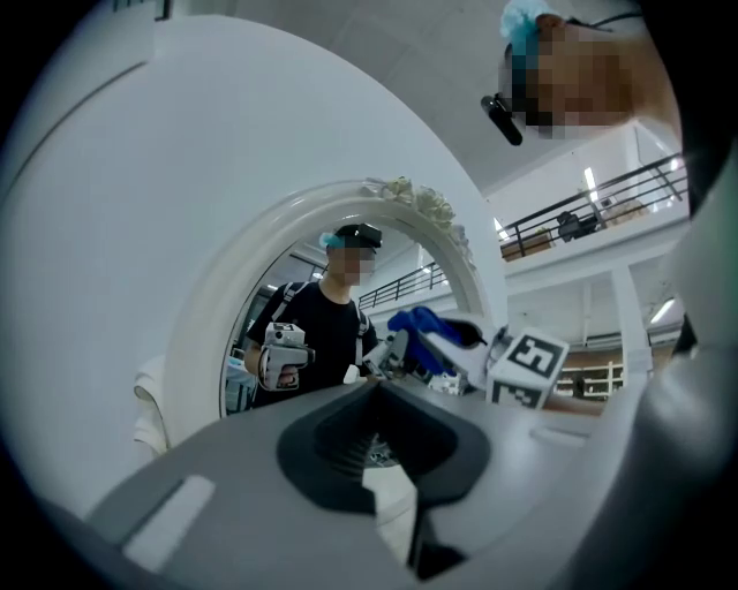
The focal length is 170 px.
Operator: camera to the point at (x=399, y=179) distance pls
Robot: about 272 millimeters
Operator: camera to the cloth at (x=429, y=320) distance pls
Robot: about 241 millimeters
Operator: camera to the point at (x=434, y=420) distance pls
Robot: about 61 millimeters
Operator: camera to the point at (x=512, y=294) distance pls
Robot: about 2158 millimeters
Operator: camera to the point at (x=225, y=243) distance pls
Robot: about 139 millimeters
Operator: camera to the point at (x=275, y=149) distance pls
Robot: about 188 millimeters
